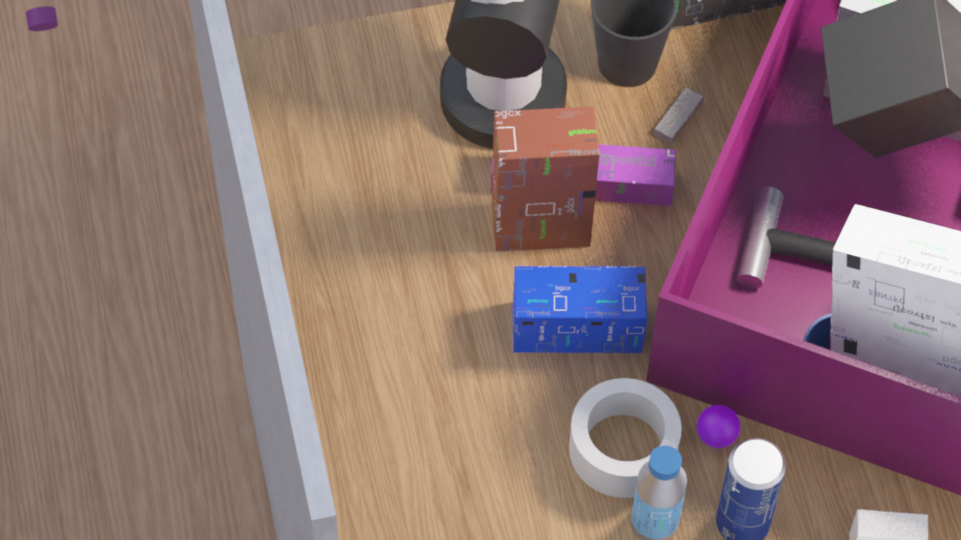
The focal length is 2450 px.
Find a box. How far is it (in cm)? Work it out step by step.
Pixel: (579, 309)
Edges: (513, 309), (646, 309)
Size in the image = 646 - 513 = 133 px
True size ≈ 13.2 cm
Distance = focal length · true size / size in the image = 2450 · 13.2 / 133 = 243.2 cm
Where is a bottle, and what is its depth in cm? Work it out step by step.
Pixel: (659, 496)
Edges: (635, 489), (683, 497)
Size in the image = √((683 - 635)² + (497 - 489)²) = 49 px
True size ≈ 4.5 cm
Distance = focal length · true size / size in the image = 2450 · 4.5 / 49 = 225.0 cm
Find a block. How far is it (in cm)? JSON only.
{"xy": [679, 115], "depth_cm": 261.1}
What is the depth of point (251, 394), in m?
3.123
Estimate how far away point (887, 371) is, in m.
2.277
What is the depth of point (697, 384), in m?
2.424
